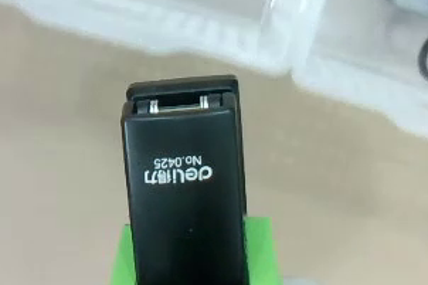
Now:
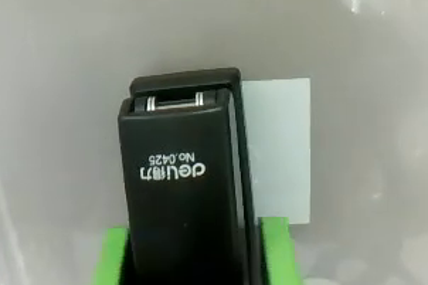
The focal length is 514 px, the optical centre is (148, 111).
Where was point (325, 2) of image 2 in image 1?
out of view
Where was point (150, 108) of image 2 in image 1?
on the gripper
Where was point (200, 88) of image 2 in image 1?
on the gripper
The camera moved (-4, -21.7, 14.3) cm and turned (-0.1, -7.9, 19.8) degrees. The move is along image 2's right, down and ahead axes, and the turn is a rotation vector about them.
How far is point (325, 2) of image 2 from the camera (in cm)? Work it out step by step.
Same point in image 1: out of view, so can't triangulate
Depth ≈ 14.2 cm
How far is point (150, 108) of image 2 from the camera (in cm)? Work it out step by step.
Same point in image 1: it moves with the camera, so can't triangulate
Depth ≈ 12.8 cm
